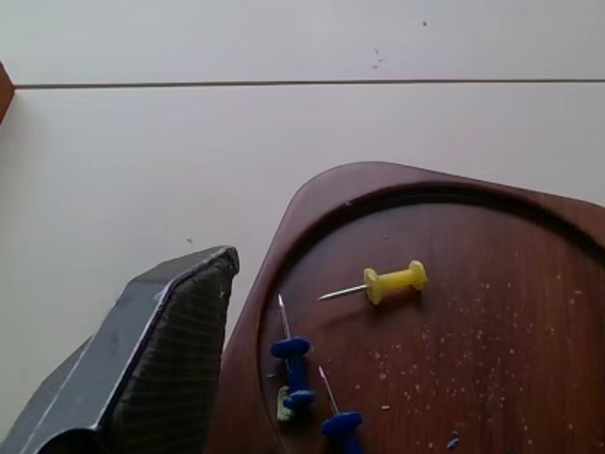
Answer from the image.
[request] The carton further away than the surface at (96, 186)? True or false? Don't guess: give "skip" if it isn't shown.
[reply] skip
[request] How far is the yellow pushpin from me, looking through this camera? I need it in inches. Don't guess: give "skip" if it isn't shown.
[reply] 5.3 inches
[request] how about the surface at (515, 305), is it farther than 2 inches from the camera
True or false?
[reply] true
